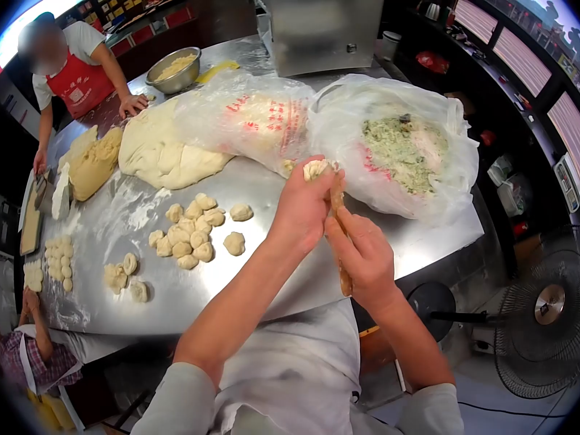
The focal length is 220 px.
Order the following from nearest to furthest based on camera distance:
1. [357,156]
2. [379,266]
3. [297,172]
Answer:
[379,266] → [297,172] → [357,156]

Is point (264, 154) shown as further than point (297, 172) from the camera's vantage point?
Yes

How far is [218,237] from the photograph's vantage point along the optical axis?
1.647 feet

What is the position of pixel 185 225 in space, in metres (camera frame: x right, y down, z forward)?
(-0.245, 0.021, 0.485)

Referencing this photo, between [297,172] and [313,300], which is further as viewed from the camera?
[313,300]

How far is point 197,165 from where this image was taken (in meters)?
0.528

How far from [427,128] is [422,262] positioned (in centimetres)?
33.1

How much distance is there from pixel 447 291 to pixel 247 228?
4.840 feet

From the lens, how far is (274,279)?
0.272 m

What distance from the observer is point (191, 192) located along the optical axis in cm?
54.8

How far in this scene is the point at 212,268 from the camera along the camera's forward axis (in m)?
0.485

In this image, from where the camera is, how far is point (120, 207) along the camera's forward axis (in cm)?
54.8

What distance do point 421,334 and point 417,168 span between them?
33.3 cm

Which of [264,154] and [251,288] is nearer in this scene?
[251,288]

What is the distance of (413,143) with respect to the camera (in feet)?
1.403

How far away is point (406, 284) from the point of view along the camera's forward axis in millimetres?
1236

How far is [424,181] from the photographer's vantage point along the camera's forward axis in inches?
16.47

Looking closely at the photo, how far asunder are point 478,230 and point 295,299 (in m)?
0.538

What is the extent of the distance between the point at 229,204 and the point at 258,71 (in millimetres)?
546

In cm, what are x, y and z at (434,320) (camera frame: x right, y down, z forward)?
(92.3, 66.9, 109.6)

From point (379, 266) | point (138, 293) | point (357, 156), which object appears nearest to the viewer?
point (379, 266)

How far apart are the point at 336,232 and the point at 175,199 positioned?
1.502 feet

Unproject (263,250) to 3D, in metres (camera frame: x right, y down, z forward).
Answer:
(-0.032, 0.040, 0.267)
